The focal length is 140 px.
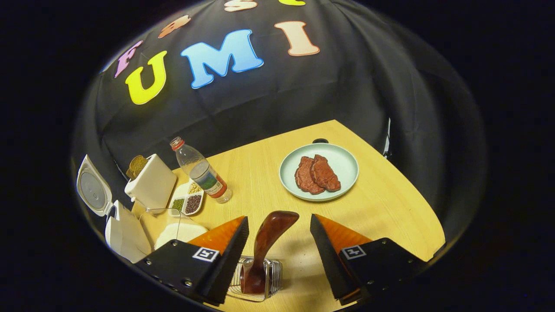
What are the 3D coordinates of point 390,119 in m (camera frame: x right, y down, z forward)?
(0.582, -0.233, 0.526)

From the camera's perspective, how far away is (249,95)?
1.800ft

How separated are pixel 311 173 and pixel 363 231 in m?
0.19

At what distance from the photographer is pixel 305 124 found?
66.6cm

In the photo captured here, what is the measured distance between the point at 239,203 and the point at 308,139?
32.9 centimetres

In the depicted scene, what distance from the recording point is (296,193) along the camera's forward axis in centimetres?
30.6

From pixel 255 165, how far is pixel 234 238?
0.36m

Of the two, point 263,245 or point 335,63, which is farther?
point 335,63

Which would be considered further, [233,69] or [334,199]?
[233,69]

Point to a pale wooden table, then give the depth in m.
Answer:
(260, 173), 0.406 m

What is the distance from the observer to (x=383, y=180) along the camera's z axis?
0.873ft

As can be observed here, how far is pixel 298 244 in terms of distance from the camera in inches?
8.53

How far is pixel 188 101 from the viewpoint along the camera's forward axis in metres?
0.50

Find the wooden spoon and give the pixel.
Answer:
(264, 249)

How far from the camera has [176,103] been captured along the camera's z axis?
0.49 meters

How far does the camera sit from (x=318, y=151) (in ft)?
1.31

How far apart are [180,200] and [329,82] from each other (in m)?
0.84

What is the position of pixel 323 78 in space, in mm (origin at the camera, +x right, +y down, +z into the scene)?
(210, -430, 537)

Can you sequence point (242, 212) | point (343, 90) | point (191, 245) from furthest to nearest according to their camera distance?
point (343, 90), point (242, 212), point (191, 245)

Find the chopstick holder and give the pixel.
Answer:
[273, 275]
